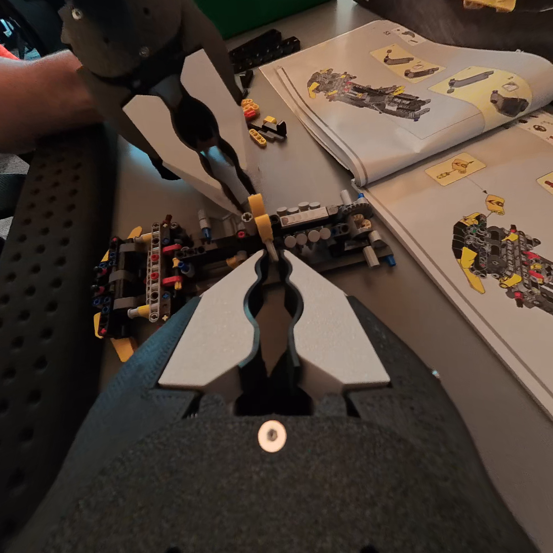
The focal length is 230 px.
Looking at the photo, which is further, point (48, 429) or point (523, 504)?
point (48, 429)

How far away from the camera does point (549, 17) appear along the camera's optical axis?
0.660ft

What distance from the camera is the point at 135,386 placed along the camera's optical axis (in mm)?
63

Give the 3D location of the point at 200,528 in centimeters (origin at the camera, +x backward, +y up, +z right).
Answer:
(-3.8, -4.2, -1.3)

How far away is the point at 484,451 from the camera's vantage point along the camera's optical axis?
126 mm

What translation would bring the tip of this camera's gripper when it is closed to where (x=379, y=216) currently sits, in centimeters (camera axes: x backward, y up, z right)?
(-4.6, 3.6, 8.9)

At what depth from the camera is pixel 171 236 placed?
0.627ft

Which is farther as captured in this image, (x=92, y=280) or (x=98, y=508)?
(x=92, y=280)

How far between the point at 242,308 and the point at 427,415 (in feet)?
0.21

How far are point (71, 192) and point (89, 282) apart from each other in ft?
0.38

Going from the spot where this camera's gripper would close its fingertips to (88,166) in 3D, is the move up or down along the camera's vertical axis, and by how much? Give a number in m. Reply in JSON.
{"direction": "up", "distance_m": 0.106}

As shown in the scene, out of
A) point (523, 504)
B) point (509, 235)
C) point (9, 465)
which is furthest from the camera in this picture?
point (509, 235)

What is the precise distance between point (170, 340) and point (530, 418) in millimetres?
193

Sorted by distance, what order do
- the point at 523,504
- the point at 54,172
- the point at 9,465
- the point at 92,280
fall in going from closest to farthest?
the point at 523,504 → the point at 9,465 → the point at 92,280 → the point at 54,172

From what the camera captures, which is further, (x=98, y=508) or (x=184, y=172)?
(x=184, y=172)

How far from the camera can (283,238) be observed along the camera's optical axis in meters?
0.16

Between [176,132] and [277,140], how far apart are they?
0.447 feet

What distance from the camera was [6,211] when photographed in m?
0.32

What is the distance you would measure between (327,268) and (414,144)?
140mm

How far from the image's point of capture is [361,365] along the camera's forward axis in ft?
0.22

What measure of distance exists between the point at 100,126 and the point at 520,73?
434mm

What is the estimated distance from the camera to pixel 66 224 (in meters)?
0.22

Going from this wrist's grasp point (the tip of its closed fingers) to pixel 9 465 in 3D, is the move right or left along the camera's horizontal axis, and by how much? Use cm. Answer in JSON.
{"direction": "left", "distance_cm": 15.9}

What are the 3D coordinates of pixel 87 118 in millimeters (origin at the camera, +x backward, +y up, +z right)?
(-256, 175, -208)

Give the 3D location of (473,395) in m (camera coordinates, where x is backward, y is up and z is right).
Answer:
(-0.138, -0.071, 0.117)

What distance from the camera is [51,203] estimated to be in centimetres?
23.5

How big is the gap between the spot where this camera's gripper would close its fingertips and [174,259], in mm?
81
